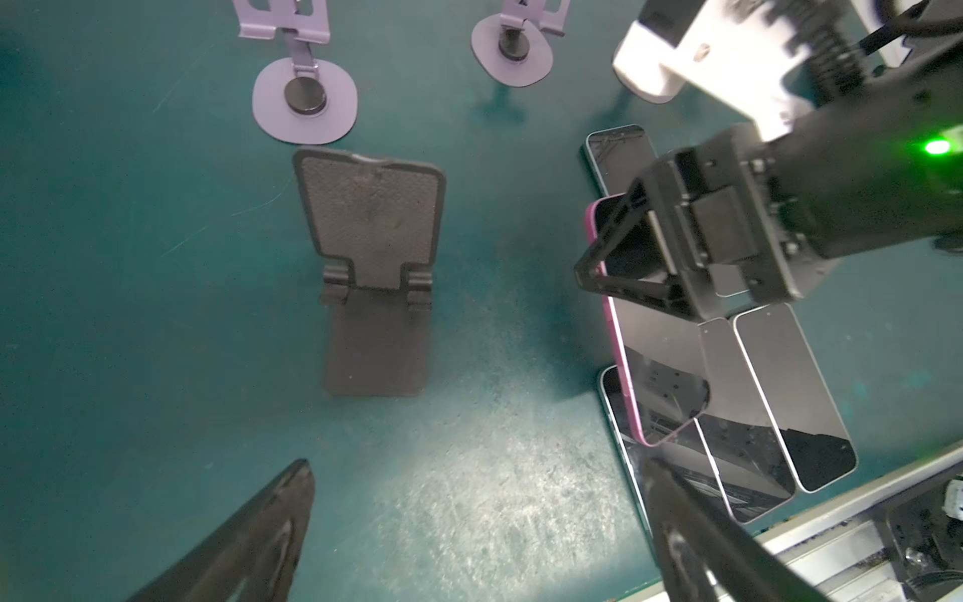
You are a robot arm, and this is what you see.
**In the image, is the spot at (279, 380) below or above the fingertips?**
above

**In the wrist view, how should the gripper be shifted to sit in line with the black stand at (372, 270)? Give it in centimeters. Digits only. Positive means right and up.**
(-6.1, 0.3)

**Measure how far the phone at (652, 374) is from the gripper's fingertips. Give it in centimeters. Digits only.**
15.5

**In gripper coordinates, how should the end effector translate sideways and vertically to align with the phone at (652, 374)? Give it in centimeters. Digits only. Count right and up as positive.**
(10.9, -4.9)

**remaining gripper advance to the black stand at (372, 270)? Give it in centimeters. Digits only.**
13.1

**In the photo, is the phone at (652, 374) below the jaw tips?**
no

